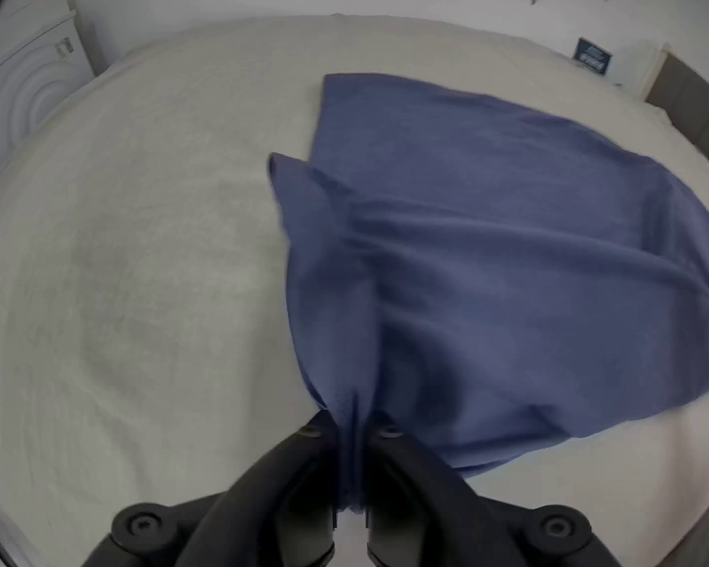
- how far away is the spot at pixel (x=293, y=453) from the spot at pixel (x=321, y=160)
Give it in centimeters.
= 17.7
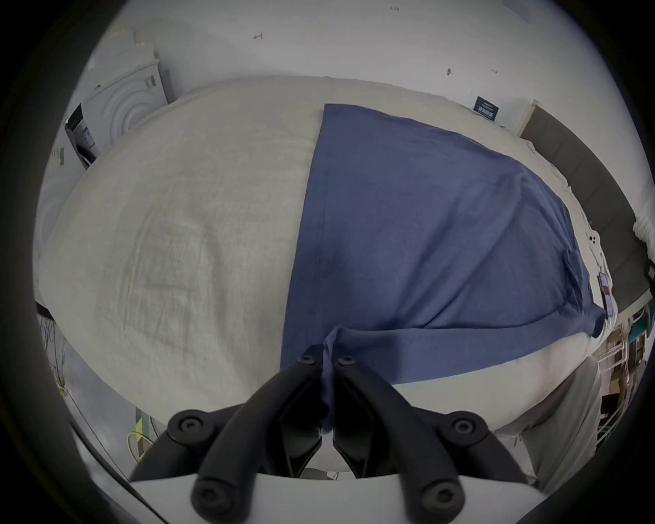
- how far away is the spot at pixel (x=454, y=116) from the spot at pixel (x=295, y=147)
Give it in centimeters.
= 59.1
